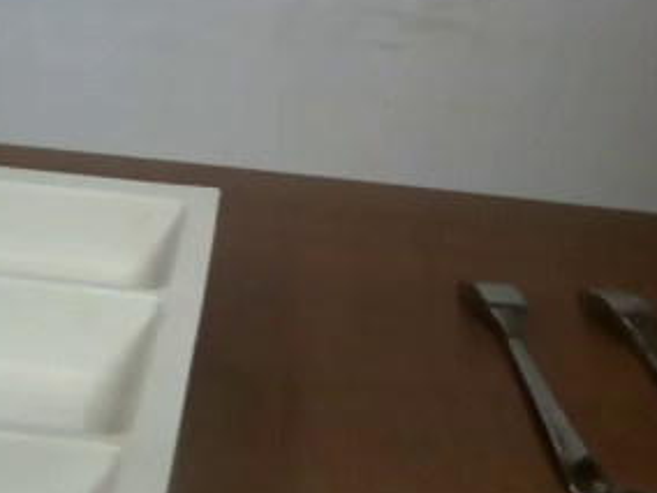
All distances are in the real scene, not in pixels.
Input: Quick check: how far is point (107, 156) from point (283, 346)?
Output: 28.9 centimetres
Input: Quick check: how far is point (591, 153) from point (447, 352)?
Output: 28.7 centimetres
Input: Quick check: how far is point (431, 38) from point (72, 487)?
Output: 44.6 centimetres
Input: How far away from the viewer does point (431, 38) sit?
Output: 59.4 centimetres
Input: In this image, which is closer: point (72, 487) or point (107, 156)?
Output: Point (72, 487)
